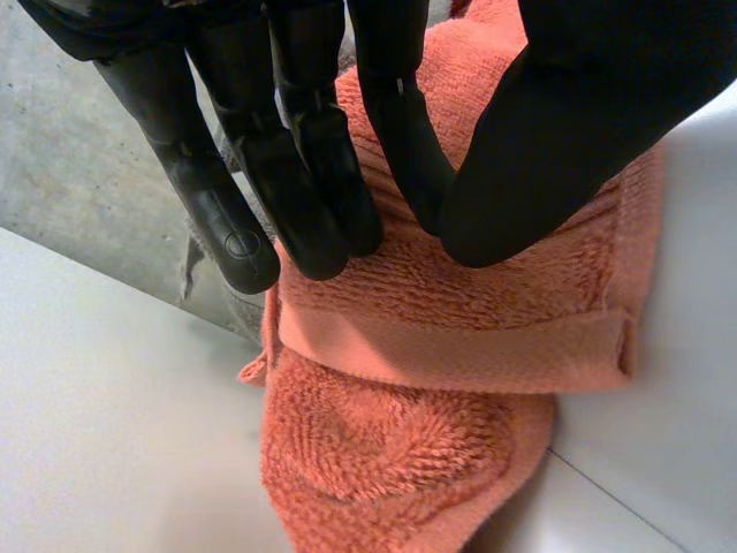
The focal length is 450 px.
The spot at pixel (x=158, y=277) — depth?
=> 0.433 m
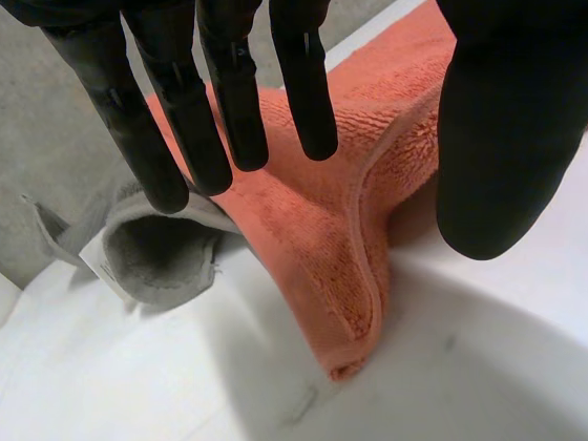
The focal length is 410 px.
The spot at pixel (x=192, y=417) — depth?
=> 0.165 m
